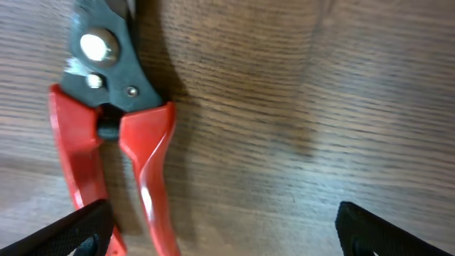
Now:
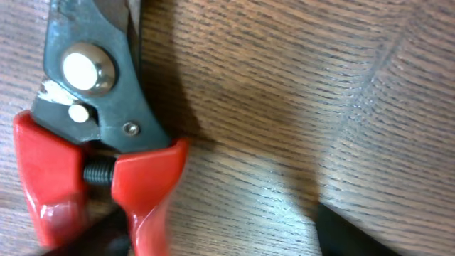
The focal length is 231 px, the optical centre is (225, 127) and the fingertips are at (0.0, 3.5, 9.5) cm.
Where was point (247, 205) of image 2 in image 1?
[238, 154]
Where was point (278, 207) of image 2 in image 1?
[265, 153]
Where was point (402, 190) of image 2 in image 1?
[370, 126]
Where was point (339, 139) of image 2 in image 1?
[304, 83]
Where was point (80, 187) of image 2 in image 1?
[96, 140]
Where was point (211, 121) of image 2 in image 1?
[196, 81]
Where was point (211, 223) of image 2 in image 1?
[211, 174]
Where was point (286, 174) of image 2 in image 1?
[267, 121]
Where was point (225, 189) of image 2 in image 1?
[217, 141]
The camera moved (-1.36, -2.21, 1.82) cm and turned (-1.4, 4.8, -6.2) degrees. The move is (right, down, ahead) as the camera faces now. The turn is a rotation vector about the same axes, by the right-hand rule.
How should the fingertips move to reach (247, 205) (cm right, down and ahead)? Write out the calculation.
Same point in image 1: (238, 154)
Lens distortion: small
With the camera's turn undone = (238, 154) rotated by (1.4, -4.8, 6.2) degrees = (216, 148)
Parallax in y = 148 − 205 = -57 px
Pixels from centre = 148 − 127 = 21 px
Depth = (focal length × move down − pixels from centre × move ahead) / parallax = (231 × (-2.21) − 21 × 1.82) / (-57) = (-510.51 − 38.22) / (-57) = -548.73 / (-57) = 9.6 cm
Right of the camera = (x − centre x) × depth / focal length = (247 − 225) × 9.6 / 231 = 0.9 cm
Down from the camera = (y − centre y) × depth / focal length = (205 − 127) × 9.6 / 231 = 3.2 cm
Offset = (right, down, depth) − fingertips = (0.9, 3.2, 9.6) − (0.0, 3.5, 9.5) = (0.9, -0.3, 0.1) cm
Between the fingers? yes
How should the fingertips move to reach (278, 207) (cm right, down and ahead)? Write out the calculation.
Same point in image 1: (265, 153)
Lens distortion: small
With the camera's turn undone = (265, 153) rotated by (1.4, -4.8, 6.2) degrees = (243, 150)
Parallax in y = 150 − 207 = -57 px
Pixels from centre = 150 − 127 = 23 px
Depth = (focal length × move down − pixels from centre × move ahead) / parallax = (231 × (-2.21) − 23 × 1.82) / (-57) = (-510.51 − 41.86) / (-57) = -552.37 / (-57) = 9.7 cm
Right of the camera = (x − centre x) × depth / focal length = (278 − 225) × 9.7 / 231 = 2.2 cm
Down from the camera = (y − centre y) × depth / focal length = (207 − 127) × 9.7 / 231 = 3.4 cm
Offset = (right, down, depth) − fingertips = (2.2, 3.4, 9.7) − (0.0, 3.5, 9.5) = (2.2, -0.1, 0.2) cm
Between the fingers? maybe
